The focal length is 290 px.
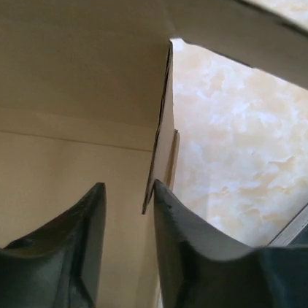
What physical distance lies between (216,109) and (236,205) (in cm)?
11.2

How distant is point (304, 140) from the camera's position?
0.321 m

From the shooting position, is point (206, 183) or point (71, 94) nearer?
point (71, 94)

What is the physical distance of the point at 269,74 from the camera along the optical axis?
34.8cm

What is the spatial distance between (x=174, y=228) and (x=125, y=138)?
21.6cm

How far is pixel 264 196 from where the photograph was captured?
305 millimetres

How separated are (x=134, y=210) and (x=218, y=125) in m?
0.134

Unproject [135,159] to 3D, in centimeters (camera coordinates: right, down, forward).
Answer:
(-2.1, 0.6, 32.2)

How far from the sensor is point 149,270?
28.6 centimetres

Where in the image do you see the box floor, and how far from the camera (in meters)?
(36, 183), 0.319 meters

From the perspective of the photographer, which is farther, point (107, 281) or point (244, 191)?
point (244, 191)

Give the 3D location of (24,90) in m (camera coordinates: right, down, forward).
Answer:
(-0.102, -0.050, 0.219)

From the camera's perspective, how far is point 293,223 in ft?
0.915

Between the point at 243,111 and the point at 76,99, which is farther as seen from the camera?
the point at 243,111

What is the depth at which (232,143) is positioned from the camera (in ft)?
1.062

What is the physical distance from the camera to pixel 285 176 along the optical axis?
1.017 feet

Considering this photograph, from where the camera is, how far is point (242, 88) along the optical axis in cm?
34.4

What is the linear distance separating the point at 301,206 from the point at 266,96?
130 mm
